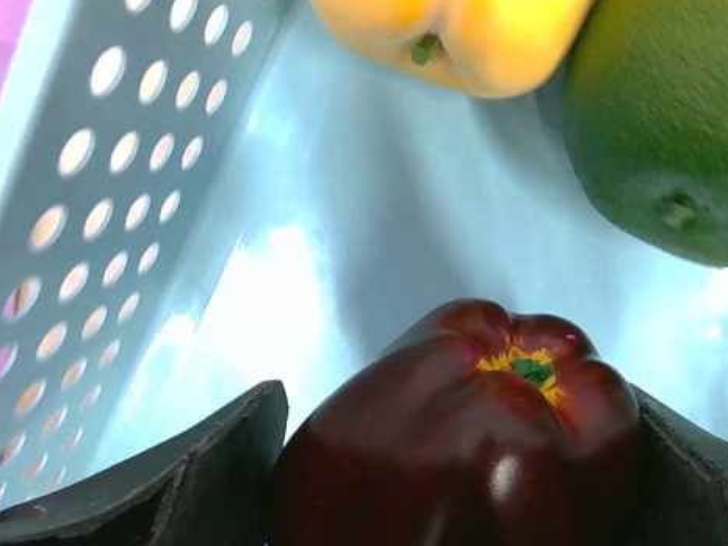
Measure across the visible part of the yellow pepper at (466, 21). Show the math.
Real size: about 5.4 cm
Endpoints: (321, 21), (581, 21)
Size in the image = 581 - 321 = 260 px
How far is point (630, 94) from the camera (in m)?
0.12
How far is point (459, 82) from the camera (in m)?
0.14
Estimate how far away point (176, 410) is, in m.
0.19
